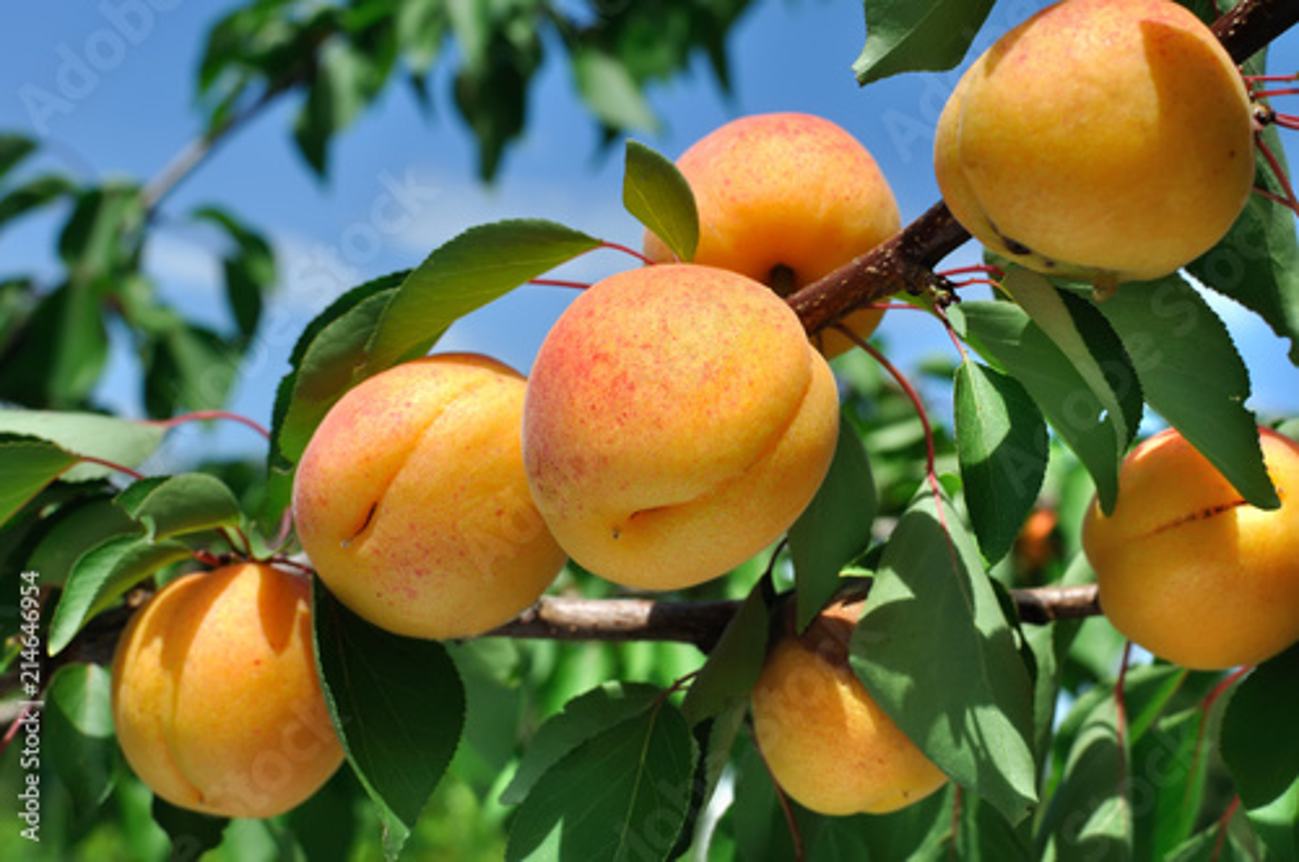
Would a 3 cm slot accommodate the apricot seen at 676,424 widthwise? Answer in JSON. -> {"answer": false}
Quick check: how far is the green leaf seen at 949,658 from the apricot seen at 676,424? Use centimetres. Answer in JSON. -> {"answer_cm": 6.8}
